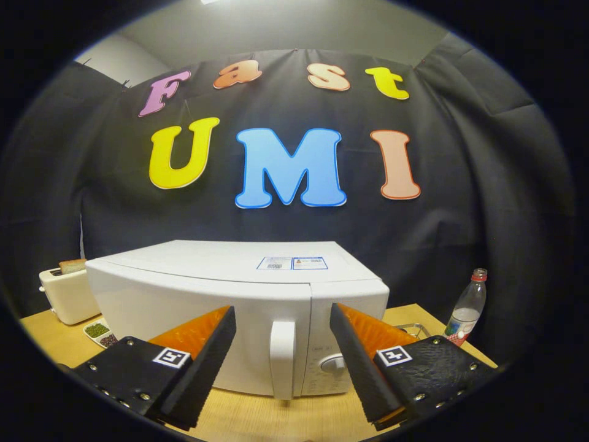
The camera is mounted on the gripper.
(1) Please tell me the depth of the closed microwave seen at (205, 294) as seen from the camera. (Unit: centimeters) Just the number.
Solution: 13.9
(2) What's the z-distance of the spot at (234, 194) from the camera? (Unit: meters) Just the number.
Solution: 0.585
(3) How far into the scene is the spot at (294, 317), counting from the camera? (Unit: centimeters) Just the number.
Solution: 13.8
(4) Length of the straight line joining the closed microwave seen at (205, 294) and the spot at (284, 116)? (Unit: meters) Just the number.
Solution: 0.664
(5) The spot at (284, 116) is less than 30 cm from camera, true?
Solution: Nope.
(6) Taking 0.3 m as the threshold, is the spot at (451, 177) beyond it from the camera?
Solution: Yep.
